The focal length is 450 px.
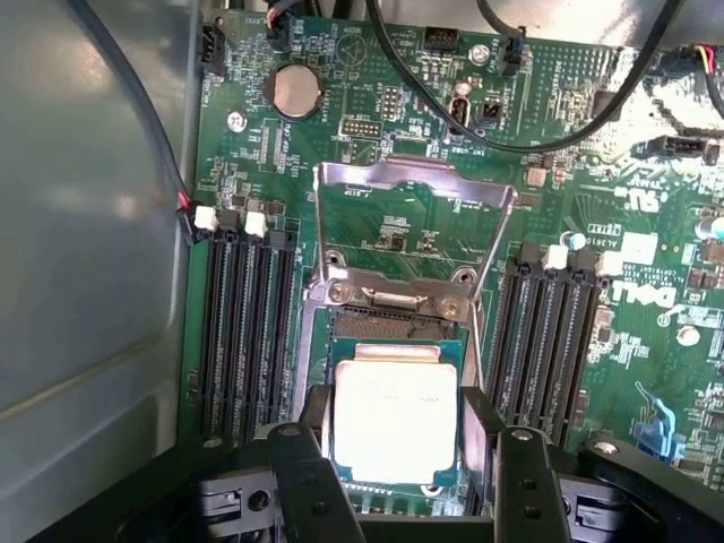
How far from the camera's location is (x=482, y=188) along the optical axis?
0.439 feet

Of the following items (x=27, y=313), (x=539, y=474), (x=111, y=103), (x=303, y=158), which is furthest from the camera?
(x=303, y=158)

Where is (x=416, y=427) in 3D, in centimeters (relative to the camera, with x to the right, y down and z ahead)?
(1.8, 4.8, 14.3)

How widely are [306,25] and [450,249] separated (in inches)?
4.30

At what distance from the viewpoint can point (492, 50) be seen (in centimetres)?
17.5

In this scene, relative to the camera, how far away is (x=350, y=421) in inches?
5.65

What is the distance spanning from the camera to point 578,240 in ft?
0.582

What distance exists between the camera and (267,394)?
0.197 metres

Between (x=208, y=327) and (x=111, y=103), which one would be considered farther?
(x=208, y=327)

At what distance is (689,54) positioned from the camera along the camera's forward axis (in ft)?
0.514

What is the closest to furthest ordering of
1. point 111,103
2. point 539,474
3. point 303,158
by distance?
point 539,474
point 111,103
point 303,158

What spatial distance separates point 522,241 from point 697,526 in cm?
12.2

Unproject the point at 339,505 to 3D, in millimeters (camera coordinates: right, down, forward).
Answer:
(-4, 39, 77)

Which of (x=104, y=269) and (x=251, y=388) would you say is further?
(x=251, y=388)

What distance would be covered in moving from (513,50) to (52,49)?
14.3 centimetres

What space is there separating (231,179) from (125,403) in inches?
3.89

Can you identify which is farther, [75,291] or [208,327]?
[208,327]

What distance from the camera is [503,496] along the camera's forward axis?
0.080 m

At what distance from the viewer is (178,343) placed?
0.658 feet

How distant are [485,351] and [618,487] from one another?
0.319 ft

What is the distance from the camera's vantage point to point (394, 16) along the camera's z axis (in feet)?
0.619

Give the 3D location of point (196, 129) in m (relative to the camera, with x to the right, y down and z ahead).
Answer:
(-0.070, -0.063, 0.188)

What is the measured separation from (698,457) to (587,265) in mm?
105
